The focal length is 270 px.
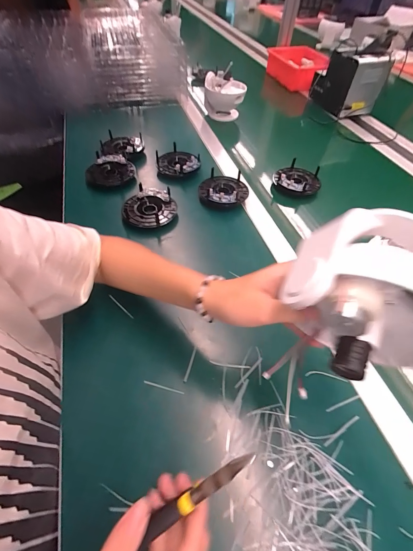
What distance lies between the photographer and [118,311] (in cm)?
38.7

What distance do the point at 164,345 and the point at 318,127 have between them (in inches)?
33.17

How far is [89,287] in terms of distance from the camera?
33.3cm

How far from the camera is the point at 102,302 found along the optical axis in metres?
0.386

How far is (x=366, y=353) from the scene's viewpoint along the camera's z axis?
0.588ft

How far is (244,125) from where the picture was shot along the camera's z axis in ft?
3.319

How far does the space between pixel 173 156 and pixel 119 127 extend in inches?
13.68

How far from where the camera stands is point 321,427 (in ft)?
1.006

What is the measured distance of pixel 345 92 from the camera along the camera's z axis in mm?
805

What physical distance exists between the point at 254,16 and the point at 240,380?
2529mm

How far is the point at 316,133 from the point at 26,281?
93.4 cm

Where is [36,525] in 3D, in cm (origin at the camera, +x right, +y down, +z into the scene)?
(-13.9, 20.6, 22.0)

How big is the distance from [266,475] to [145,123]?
908 millimetres

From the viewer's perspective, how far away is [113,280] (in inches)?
13.77

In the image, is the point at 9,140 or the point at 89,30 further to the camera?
the point at 89,30

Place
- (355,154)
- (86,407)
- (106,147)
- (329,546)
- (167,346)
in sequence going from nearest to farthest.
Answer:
(329,546)
(86,407)
(167,346)
(106,147)
(355,154)

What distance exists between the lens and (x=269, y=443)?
29.5cm

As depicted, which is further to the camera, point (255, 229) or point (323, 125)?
point (323, 125)

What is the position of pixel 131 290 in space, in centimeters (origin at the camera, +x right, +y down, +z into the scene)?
(-9.7, 1.9, 34.6)

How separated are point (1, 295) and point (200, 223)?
382mm

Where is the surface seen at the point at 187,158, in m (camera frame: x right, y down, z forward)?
(-0.043, -0.266, 0.611)

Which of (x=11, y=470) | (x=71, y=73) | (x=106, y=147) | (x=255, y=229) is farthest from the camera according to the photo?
(x=71, y=73)

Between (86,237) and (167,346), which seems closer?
(86,237)
